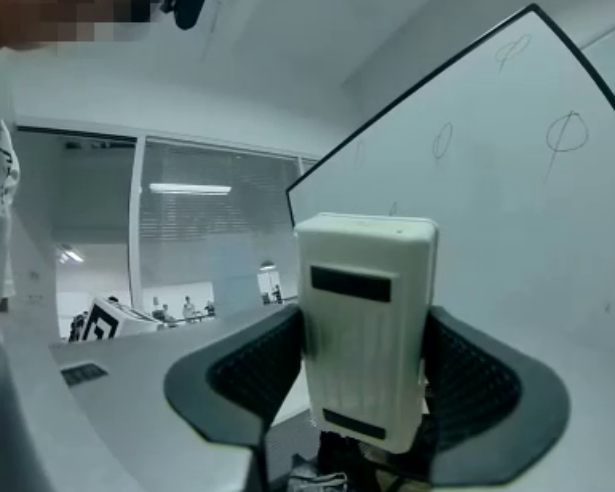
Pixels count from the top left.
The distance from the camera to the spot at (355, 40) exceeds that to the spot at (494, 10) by 0.977 meters.
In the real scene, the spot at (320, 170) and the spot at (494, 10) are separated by 2.497 meters, point to point.
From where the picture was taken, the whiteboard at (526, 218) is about 0.398 meters away.
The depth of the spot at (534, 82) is 0.308 meters.
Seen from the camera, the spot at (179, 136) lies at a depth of 1.564 meters.
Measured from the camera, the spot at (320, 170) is 0.964 meters away.
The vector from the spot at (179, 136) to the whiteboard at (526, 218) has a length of 1.956 meters.
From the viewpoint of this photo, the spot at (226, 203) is 1.752 meters away.
